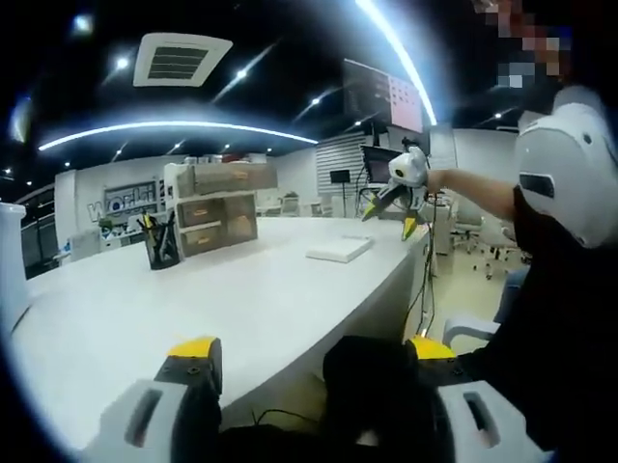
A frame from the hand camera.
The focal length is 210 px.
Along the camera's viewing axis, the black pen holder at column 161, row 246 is 368 mm out.
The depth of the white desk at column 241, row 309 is 212 mm.
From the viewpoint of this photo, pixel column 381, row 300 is 265 mm away.
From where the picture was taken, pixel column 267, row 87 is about 2531 mm away.
